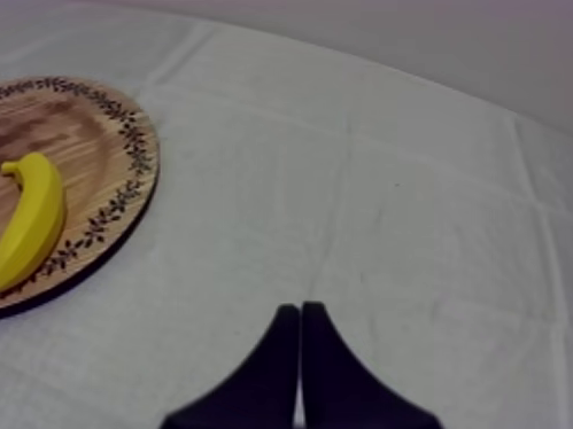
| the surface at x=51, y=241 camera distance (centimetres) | 28.8 |
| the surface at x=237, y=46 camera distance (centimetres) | 56.3 |
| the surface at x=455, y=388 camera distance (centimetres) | 28.0 |
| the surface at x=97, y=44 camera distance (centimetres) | 51.6 |
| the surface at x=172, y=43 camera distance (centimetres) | 54.4 |
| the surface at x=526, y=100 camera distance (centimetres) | 58.3 |
